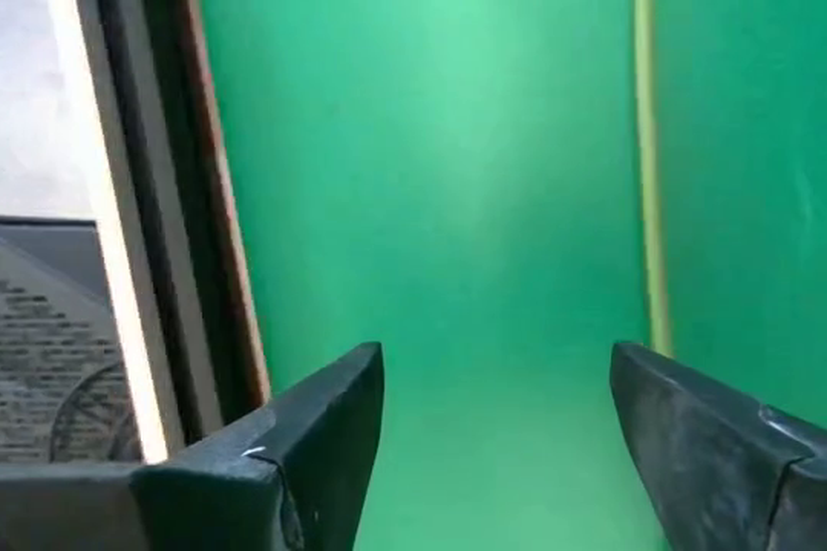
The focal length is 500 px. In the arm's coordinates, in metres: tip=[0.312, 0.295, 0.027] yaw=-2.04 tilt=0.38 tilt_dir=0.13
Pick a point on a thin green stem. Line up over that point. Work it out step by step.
Thin green stem: at (647, 170)
Going straight down, the gripper lands at: (510, 347)
Error right in the picture ≈ 0.035 m
Error up in the picture ≈ 0.046 m
Picture right, in the arm's axes = (cos(yaw), sin(yaw)) = (cos(-2.04), sin(-2.04)) = (-0.452, -0.892)
Picture up, in the arm's axes = (-sin(yaw), cos(yaw)) = (0.892, -0.452)
Move = error right * picture right + error up * picture up = 0.035 * (-0.452, -0.892) + 0.046 * (0.892, -0.452) = (0.025, -0.052) m
New position = tip + move = (0.312, 0.295) + (0.025, -0.052) = (0.337, 0.243) m
Length of the move = sqrt(0.025^2 + (-0.052)^2) = 0.058 m
Lined up before the move (within 0.02 m)? 0.058 >= 0.02, so no
